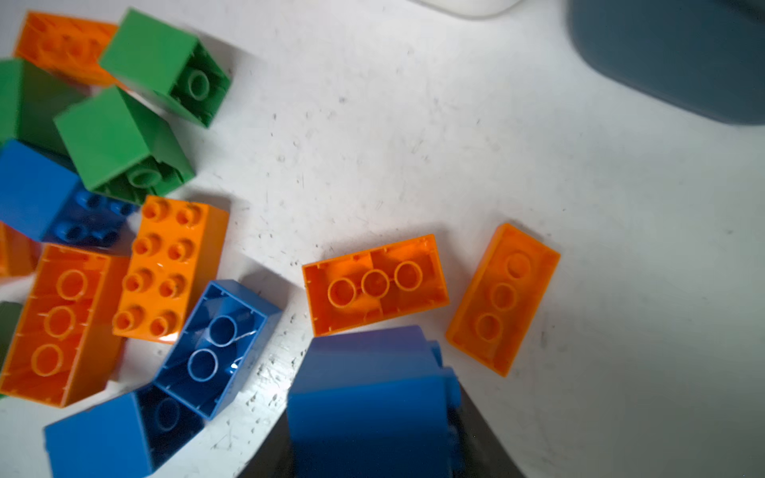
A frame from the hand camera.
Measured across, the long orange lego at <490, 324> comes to 3 cm.
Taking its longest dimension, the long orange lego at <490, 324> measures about 6 cm.
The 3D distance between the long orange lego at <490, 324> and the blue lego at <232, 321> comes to 12 cm.
